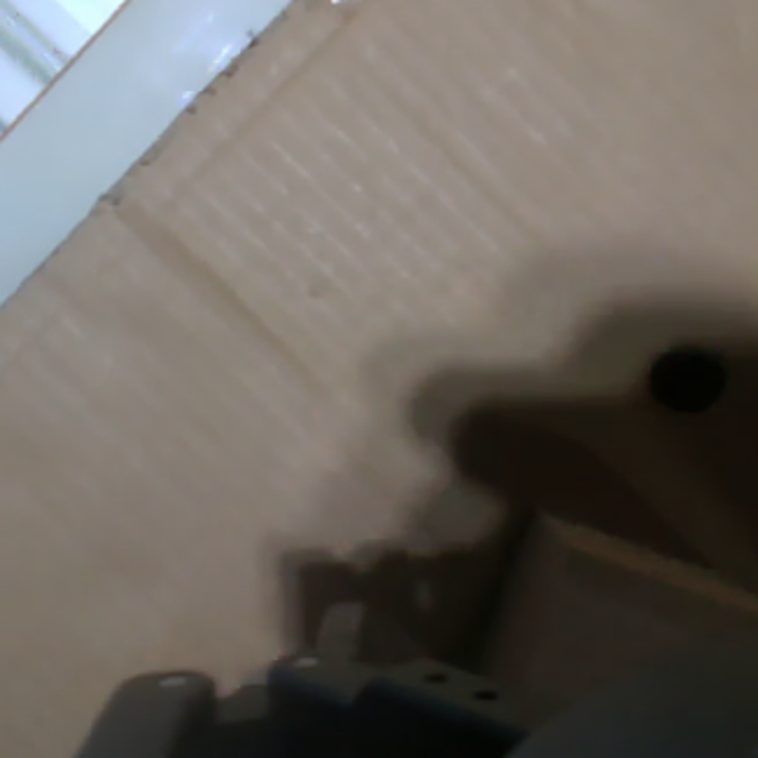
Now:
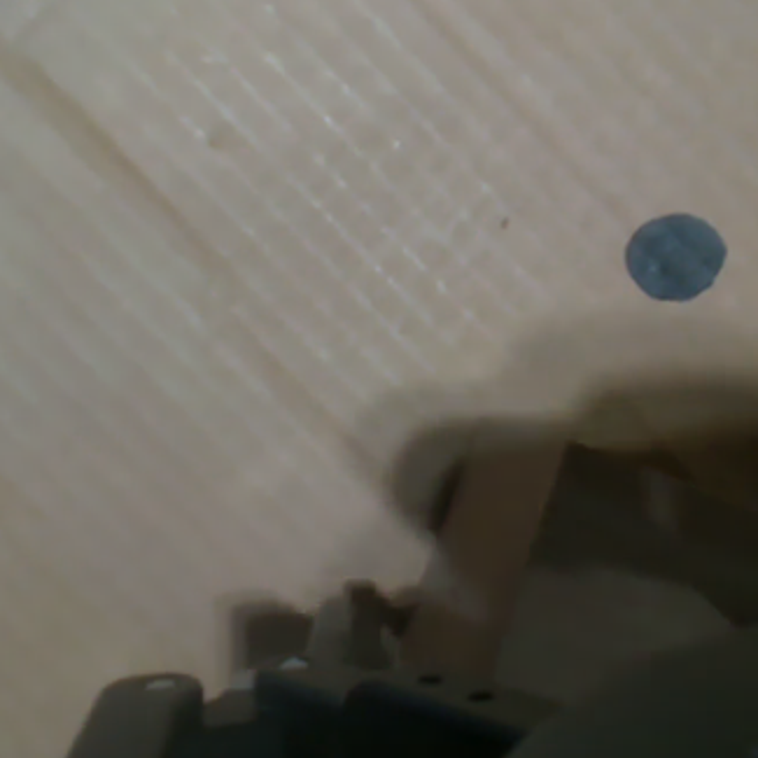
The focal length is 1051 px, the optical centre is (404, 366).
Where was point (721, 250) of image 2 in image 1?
[721, 374]
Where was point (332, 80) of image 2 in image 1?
[408, 242]
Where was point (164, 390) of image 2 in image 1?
[276, 491]
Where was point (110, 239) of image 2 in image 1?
[232, 371]
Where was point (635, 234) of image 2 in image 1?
[652, 361]
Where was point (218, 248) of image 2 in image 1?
[317, 377]
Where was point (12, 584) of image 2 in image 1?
[158, 645]
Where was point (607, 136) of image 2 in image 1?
[629, 284]
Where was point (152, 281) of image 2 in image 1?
[266, 404]
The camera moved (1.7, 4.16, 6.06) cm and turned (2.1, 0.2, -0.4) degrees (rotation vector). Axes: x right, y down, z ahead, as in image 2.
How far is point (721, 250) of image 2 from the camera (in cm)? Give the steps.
Match in image 1: (721, 374)
Lens distortion: small
With the camera's turn undone = (721, 374) rotated by (-2.1, -0.2, 0.4) degrees = (717, 415)
Disparity in y = 415 - 250 = 165 px
Pixels from centre = 415 - 366 = 49 px
Depth = (focal length * move down - pixels from centre * move ahead) / disparity = (1051 * 4.16 - 49 * 6.06) / 165 = (4372.16 - 296.94) / 165 = 4075.22 / 165 = 24.7 cm
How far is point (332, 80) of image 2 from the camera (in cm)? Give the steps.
Match in image 1: (408, 242)
Lens distortion: small
With the camera's turn undone = (408, 242) rotated by (-2.1, -0.2, 0.4) degrees = (405, 281)
Disparity in y = 281 - 80 = 201 px
Pixels from centre = 281 - 366 = -85 px
Depth = (focal length * move down - pixels from centre * move ahead) / disparity = (1051 * 4.16 - (-85) * 6.06) / 201 = (4372.16 - (-515.1)) / 201 = 4887.26 / 201 = 24.3 cm
